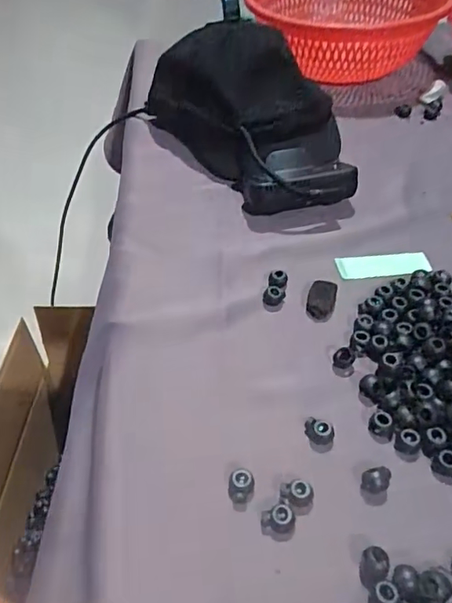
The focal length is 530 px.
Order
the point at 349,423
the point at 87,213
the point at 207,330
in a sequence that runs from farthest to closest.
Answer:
the point at 87,213
the point at 207,330
the point at 349,423

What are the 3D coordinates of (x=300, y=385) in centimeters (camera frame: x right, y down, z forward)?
(5.2, 5.9, 38.1)

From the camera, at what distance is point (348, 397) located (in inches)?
14.92

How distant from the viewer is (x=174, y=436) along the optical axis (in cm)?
36.7

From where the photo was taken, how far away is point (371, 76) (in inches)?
26.47

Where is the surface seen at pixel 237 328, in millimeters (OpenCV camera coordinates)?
(9, 21, 416)

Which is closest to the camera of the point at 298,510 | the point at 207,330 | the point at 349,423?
the point at 298,510

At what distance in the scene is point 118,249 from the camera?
488mm

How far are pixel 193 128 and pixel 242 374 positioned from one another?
11.78 inches

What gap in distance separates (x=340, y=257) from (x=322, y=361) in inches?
4.59

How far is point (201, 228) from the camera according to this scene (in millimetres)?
508

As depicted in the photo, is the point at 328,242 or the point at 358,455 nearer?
the point at 358,455

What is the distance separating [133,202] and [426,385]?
33.0 cm

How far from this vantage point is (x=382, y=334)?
0.403 m

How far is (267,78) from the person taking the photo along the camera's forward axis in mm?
511

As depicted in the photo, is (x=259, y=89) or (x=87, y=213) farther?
(x=87, y=213)

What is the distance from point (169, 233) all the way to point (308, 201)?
13.6cm

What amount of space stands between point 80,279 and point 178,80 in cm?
61.5

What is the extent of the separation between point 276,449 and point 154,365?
10.9 cm

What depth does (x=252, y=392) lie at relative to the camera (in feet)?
1.242

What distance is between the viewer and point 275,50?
50.8 centimetres

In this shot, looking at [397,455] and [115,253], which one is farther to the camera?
[115,253]

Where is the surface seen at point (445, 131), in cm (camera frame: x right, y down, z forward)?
(24.8, -19.3, 61.3)
